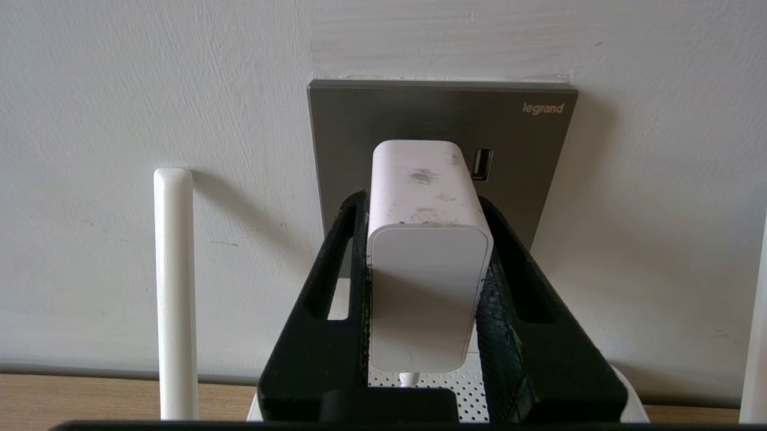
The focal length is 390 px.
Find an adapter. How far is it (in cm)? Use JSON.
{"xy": [426, 239], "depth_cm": 9.4}
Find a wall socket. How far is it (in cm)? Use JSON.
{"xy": [516, 137], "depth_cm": 13.4}
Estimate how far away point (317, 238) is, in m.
0.181
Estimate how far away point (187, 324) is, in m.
0.159
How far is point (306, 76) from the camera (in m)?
0.134
